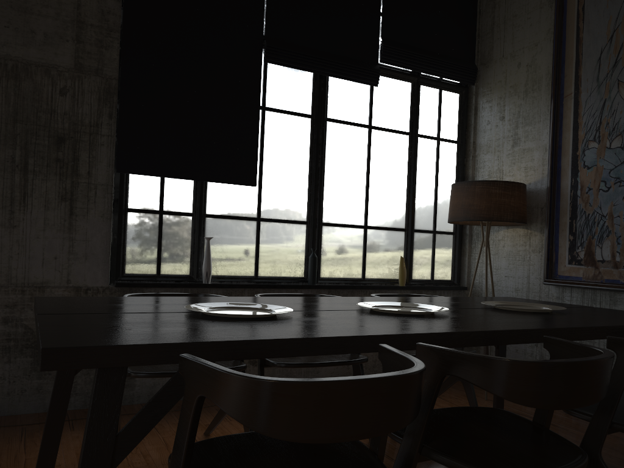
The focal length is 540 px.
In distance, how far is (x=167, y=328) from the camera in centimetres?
206

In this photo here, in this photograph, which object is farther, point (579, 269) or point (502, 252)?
point (502, 252)

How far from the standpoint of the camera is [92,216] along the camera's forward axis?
4.26 m

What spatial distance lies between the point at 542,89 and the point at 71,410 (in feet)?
16.9

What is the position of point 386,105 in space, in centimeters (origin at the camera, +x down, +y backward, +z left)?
(-153, -567, -78)

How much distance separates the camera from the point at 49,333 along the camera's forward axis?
183 cm

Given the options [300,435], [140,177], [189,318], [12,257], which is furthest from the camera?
[140,177]

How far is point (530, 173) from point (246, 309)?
382 cm

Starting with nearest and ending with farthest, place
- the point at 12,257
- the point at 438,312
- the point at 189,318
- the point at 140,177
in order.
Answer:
the point at 189,318, the point at 438,312, the point at 12,257, the point at 140,177

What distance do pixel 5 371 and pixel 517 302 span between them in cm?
377

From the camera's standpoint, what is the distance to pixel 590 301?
4.80 metres

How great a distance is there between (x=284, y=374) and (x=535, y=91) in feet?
12.3

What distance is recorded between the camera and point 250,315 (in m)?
2.43

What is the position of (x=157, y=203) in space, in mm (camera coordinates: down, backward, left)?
(-410, -4595, 1314)

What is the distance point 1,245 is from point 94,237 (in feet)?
2.11

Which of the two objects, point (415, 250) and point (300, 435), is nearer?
point (300, 435)

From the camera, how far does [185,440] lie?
1593 millimetres

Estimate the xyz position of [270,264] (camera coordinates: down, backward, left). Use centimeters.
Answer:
(13, -509, 39)

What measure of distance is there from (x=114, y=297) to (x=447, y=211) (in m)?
4.05

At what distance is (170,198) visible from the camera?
15.2 feet

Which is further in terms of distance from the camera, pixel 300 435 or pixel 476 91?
pixel 476 91

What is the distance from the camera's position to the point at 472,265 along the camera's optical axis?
6087 millimetres

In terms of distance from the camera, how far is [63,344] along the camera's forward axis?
1643 mm
